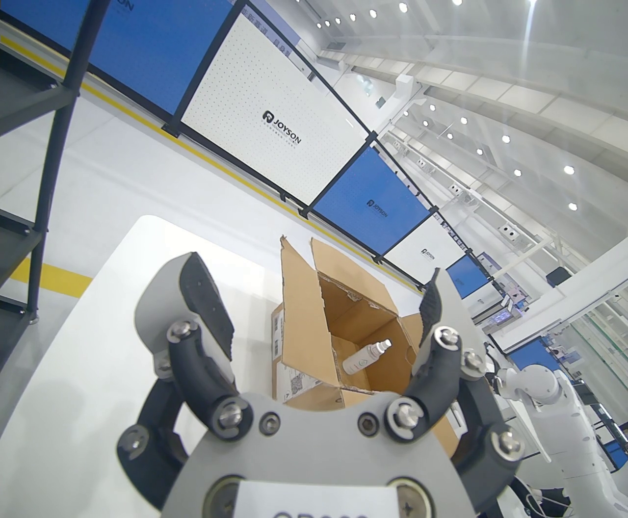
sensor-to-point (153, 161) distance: 155 centimeters
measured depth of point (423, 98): 696 centimeters
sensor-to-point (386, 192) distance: 278 centimeters
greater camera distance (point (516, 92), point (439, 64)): point (439, 64)
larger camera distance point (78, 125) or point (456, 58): point (456, 58)
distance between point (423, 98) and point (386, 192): 636 centimeters
